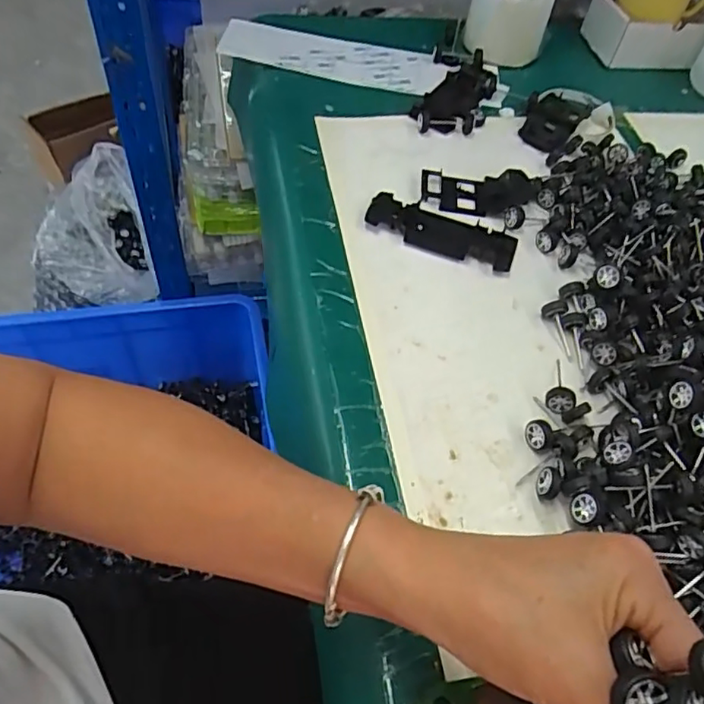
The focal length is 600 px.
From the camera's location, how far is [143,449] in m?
0.281

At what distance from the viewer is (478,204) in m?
0.525

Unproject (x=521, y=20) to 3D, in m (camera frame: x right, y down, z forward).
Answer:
(0.180, -0.351, 0.632)

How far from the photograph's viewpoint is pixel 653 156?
1.895 ft

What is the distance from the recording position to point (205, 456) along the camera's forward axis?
0.926 ft

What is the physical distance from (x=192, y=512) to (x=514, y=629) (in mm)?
144

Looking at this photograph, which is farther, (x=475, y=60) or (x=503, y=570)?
(x=475, y=60)

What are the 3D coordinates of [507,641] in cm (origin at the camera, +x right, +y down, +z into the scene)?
(5.4, 10.1, 20.7)

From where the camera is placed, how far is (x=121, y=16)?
0.646 metres

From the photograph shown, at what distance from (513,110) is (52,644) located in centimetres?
60.4

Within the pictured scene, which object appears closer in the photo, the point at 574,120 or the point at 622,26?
the point at 574,120

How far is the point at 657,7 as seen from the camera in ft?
2.189

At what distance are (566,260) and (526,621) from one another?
35.4 cm

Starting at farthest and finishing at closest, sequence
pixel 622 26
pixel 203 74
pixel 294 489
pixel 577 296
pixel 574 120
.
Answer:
pixel 203 74, pixel 622 26, pixel 574 120, pixel 577 296, pixel 294 489

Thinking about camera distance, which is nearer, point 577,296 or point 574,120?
point 577,296

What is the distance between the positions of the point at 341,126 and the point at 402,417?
1.054ft

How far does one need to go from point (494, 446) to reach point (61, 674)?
0.305 m

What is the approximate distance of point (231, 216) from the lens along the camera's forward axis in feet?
3.042

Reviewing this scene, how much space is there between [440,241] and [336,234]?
0.087 metres

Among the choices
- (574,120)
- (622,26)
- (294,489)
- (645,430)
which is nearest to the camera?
(294,489)

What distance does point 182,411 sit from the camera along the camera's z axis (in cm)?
30.2

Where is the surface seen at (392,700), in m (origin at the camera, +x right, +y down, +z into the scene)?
(0.021, 0.178, 0.305)

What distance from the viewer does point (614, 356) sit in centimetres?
42.6
